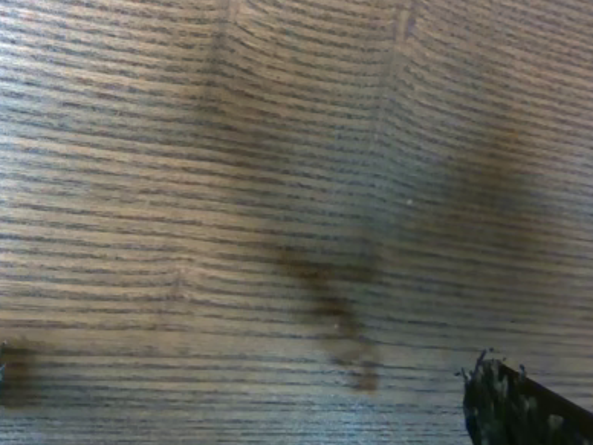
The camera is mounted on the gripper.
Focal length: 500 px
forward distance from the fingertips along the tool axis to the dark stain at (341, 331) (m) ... 0.020
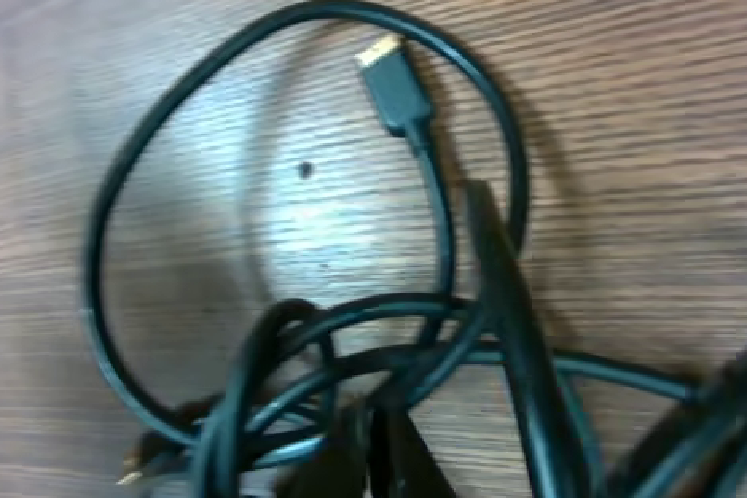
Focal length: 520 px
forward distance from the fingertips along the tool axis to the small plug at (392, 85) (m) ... 0.072
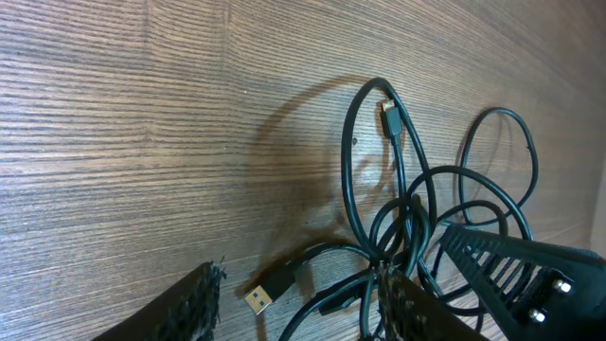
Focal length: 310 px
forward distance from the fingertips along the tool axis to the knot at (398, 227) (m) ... 0.115
